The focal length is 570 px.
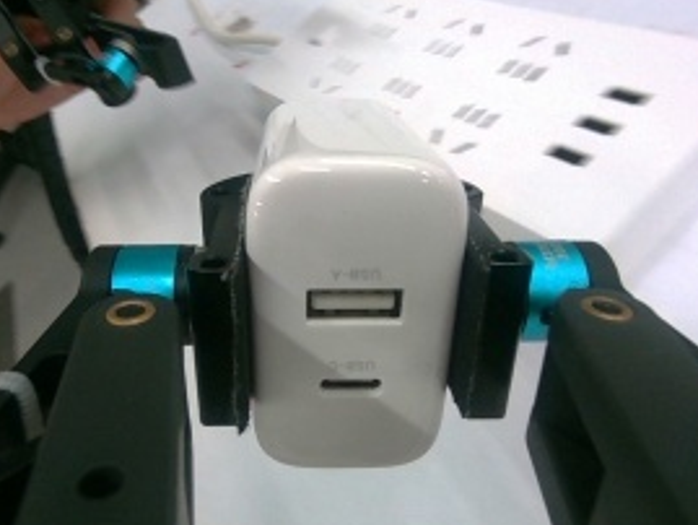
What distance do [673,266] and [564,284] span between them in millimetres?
114

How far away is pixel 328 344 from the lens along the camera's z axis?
0.092 metres

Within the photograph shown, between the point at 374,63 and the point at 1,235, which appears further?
the point at 1,235

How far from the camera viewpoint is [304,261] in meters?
0.086

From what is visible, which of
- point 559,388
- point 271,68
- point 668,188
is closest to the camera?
point 559,388

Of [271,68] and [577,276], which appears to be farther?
[271,68]

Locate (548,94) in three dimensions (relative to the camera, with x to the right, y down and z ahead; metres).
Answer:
(0.069, -0.059, 0.204)

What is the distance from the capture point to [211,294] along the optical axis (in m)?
0.080

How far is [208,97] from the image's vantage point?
371mm

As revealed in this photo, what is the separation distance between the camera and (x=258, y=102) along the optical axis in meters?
0.341

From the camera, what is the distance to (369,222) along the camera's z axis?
0.278 ft

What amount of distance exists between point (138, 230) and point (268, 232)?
0.258 m

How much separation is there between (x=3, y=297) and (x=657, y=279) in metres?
1.861

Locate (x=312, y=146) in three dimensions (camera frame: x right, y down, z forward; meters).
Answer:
(-0.006, -0.018, 0.086)

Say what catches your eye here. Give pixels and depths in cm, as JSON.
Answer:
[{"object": "white charger", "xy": [356, 305], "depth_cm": 9.0}]

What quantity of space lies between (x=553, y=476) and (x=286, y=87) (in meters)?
0.240

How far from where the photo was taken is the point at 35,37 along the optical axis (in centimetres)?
22.5

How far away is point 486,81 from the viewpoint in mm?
222
